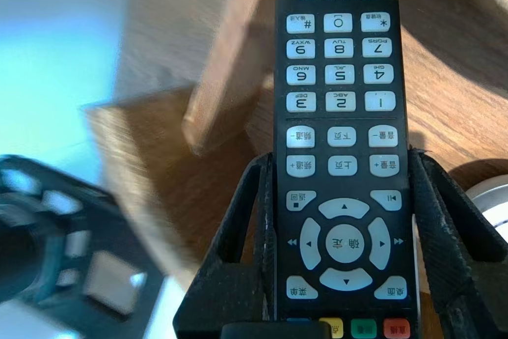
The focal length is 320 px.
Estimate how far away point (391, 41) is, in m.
0.095
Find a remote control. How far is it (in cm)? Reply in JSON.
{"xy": [340, 83], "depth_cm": 9.4}
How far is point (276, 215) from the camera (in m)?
0.088
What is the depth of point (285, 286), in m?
0.083
